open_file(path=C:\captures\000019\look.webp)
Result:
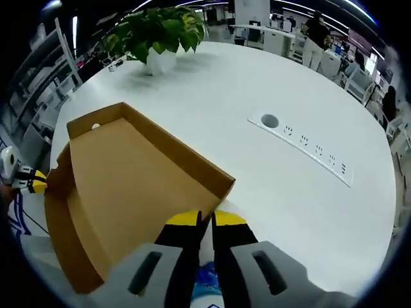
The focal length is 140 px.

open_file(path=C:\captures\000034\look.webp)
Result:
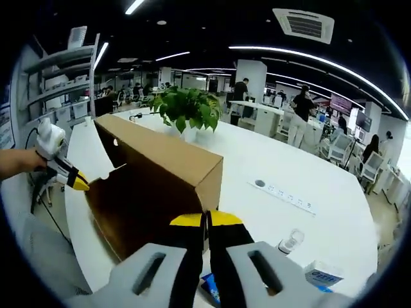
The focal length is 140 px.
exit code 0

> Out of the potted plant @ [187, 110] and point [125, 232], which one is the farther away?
The potted plant @ [187, 110] is more distant.
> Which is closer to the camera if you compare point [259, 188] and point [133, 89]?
Point [259, 188], it seems.
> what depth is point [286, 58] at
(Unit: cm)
Maybe 321.1 centimeters.
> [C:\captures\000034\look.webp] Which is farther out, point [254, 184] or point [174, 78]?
Point [174, 78] is farther.
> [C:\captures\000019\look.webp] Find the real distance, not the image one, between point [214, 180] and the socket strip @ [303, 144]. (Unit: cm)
Somewhere around 20.2 centimeters.
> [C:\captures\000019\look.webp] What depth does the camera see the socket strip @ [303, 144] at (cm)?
It's 22.6 centimeters away.
